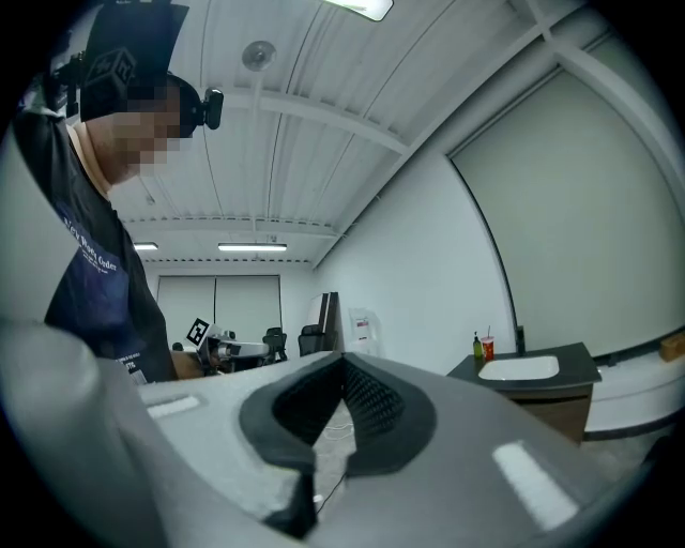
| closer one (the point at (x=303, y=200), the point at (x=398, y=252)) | The point at (x=398, y=252) |
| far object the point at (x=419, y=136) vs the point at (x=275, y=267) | The point at (x=275, y=267) |
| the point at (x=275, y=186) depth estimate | 6 ft |
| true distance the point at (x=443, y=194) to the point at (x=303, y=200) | 6 ft |
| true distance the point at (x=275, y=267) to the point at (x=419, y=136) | 13 ft |
